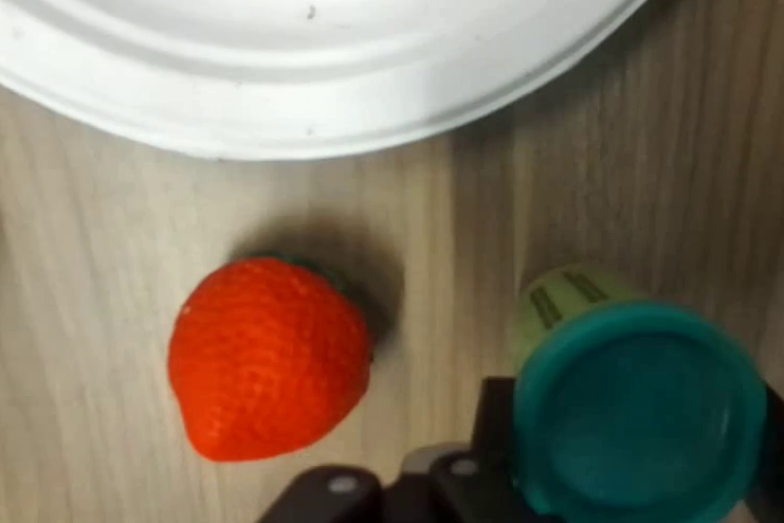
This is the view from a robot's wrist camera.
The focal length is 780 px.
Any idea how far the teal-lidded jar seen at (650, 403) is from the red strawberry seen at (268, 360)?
Approximately 3.1 inches
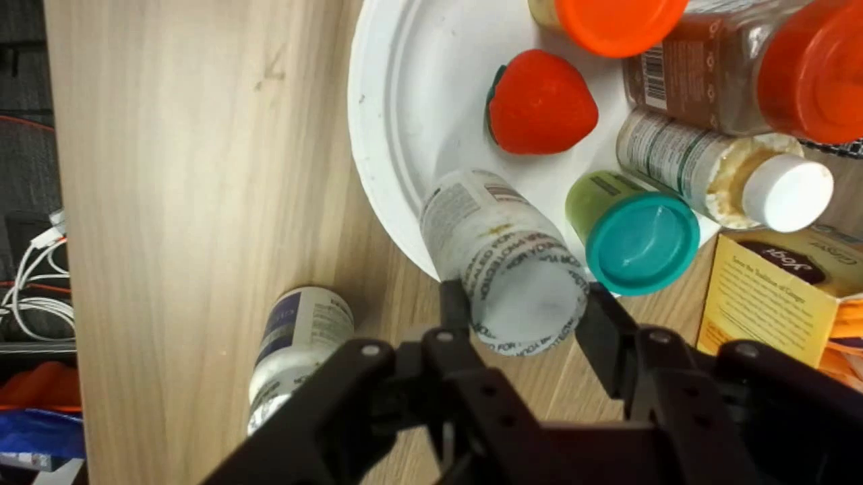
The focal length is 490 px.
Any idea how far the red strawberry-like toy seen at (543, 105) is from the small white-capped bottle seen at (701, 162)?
Approximately 2.6 inches
